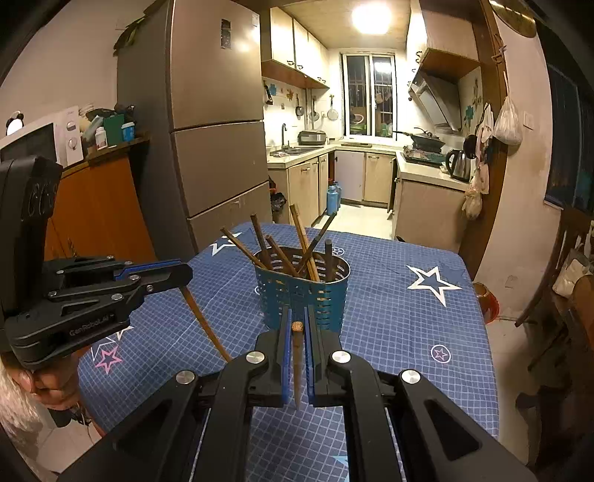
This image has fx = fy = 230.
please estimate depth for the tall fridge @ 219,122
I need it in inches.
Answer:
Approx. 32.2 inches.
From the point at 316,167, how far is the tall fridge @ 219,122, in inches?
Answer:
Approx. 58.0 inches.
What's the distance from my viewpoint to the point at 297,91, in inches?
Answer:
Approx. 101.1 inches.
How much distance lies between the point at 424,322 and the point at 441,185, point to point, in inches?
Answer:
Approx. 47.7 inches.
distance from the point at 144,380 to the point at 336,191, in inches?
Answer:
Approx. 105.4 inches.
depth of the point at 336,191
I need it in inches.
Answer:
Approx. 105.2 inches.
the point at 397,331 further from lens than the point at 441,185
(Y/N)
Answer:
N.
